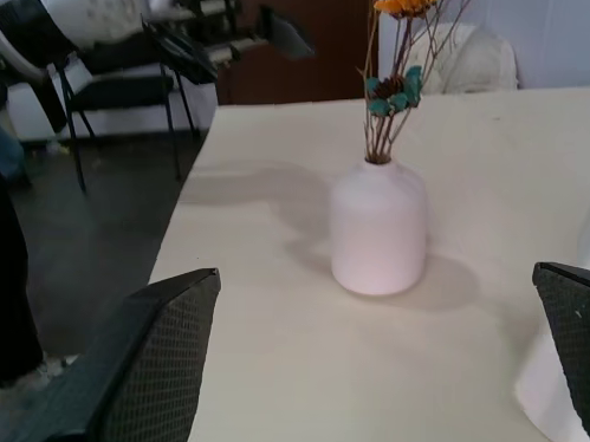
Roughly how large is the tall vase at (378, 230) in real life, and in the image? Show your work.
Actual size ≈ 9.0 cm
Opposite edges: (378, 166), (378, 294)
Apparent size = 294 − 166 = 128 px
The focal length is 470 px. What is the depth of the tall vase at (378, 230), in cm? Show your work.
Distance = focal length × actual size ÷ apparent size = 470 × 9.0 ÷ 128 = 33.0 cm
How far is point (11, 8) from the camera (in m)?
0.324
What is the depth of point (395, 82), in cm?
27.1
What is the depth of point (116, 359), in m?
0.063
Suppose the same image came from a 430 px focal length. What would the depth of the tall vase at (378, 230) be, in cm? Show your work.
Distance = focal length × actual size ÷ apparent size = 430 × 9.0 ÷ 128 = 30.2 cm
